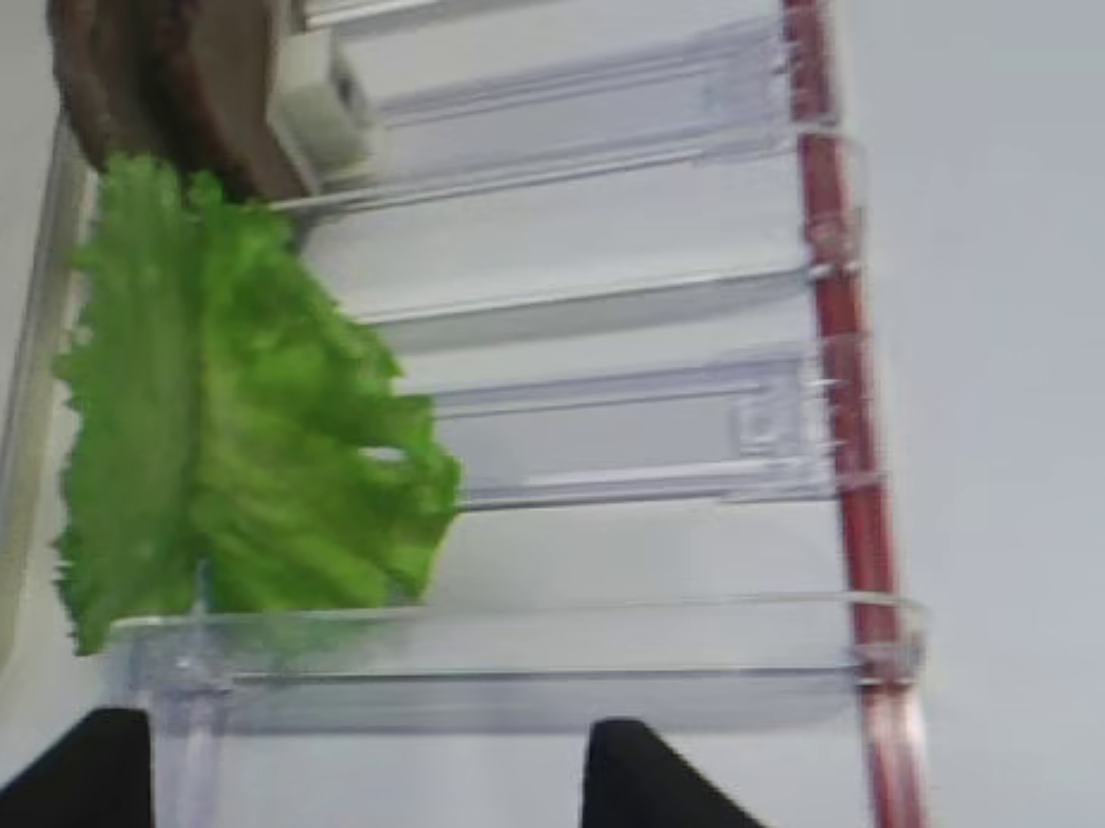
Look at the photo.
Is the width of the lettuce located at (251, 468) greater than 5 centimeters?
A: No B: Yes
B: Yes

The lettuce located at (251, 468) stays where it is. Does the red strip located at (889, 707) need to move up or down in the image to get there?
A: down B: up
B: up

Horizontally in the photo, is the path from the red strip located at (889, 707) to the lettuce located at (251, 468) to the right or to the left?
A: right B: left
B: left

